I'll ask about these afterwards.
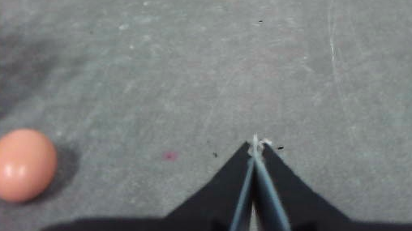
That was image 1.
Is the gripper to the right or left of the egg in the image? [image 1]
right
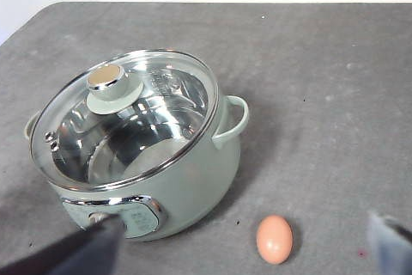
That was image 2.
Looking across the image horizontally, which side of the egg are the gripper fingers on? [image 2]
left
